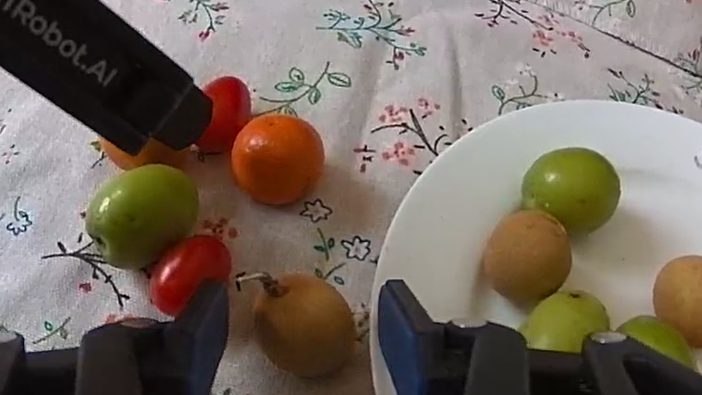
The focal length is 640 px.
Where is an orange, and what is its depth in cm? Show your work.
Position in the image: (277, 150)
Opposite edges: (243, 191), (309, 124)
Span in pixels = sqrt((309 - 243)^2 + (191 - 124)^2) = 94 px
Physical span: about 2.9 cm
Depth = focal length * physical span / span in pixels = 640 * 2.9 / 94 = 19.7 cm
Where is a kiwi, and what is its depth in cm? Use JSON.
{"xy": [526, 262], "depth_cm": 17.3}
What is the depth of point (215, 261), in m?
0.177
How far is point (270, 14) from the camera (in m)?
0.276
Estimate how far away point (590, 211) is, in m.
0.186
